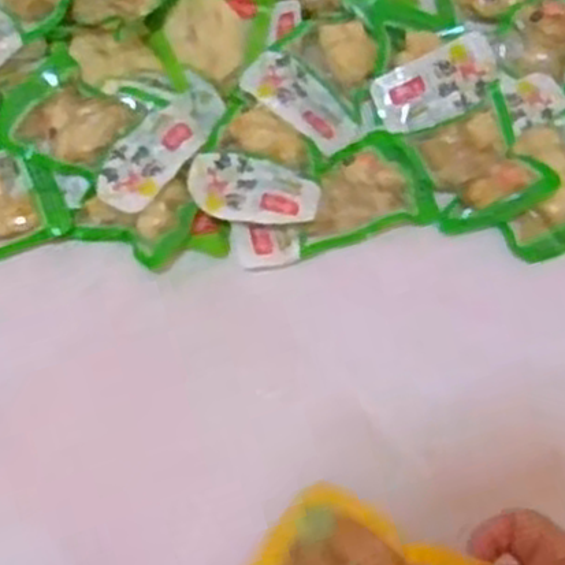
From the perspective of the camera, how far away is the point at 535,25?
2.300ft

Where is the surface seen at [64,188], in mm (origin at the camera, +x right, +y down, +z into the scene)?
(-136, -59, 648)

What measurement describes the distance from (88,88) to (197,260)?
0.14 meters

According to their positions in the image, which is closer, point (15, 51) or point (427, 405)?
point (427, 405)

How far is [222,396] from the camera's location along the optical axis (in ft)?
1.87

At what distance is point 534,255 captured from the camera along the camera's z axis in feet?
2.06

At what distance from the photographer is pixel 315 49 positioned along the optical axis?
708 mm

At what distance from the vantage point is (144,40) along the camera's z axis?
2.285ft

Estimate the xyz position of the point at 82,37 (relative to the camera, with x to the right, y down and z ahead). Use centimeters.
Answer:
(-13.6, -16.7, 70.7)

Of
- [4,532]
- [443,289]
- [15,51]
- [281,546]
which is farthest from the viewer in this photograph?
[15,51]

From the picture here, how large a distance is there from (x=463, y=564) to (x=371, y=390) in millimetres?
137

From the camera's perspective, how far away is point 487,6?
728 mm

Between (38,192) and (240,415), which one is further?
(38,192)

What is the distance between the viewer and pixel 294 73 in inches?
26.77

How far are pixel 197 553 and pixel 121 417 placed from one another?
0.09m

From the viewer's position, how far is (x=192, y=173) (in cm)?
62.4

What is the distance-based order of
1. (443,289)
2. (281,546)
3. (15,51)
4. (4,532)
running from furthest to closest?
(15,51)
(443,289)
(4,532)
(281,546)

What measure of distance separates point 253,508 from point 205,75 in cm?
30.1

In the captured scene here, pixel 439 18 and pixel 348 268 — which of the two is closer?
pixel 348 268

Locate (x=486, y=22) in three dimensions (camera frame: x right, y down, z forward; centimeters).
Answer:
(14.5, -18.4, 72.4)

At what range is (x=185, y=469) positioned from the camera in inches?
21.56

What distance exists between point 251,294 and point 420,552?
199mm

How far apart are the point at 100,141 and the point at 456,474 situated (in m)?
0.29
